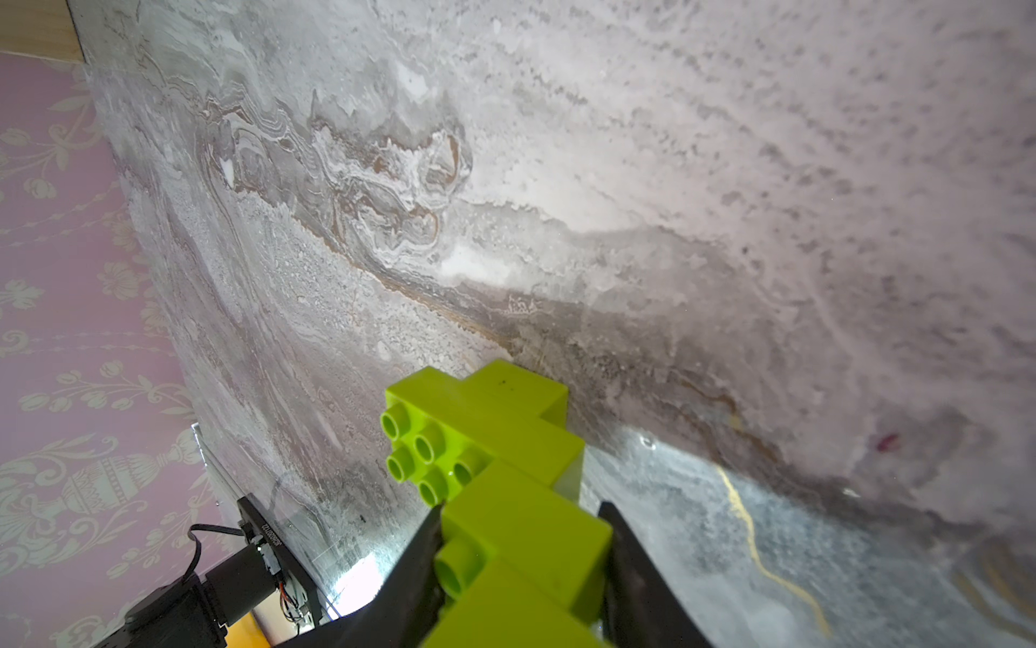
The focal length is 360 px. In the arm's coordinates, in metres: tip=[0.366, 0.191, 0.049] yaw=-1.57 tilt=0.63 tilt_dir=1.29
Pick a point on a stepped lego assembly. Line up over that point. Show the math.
Stepped lego assembly: pixel (492, 427)
Where the gripper would land: (586, 445)
Offset right in the picture ≈ -0.015 m
Offset up in the picture ≈ 0.018 m
Picture right, in the arm's axes = (cos(yaw), sin(yaw)) = (cos(-1.57), sin(-1.57)) = (0.001, -1.000)
Picture up, in the arm's axes = (-sin(yaw), cos(yaw)) = (1.000, 0.001)
Move = offset right × picture right + offset up × picture up = -0.015 × (0.001, -1.000) + 0.018 × (1.000, 0.001) = (0.018, 0.015) m
Goal = tip + move = (0.366, 0.191) + (0.018, 0.015) = (0.384, 0.206) m
Length of the move = √(0.018² + 0.015²) = 0.023 m
Lined up before moving (within 0.02 m)? 0.023 ≥ 0.02, so no
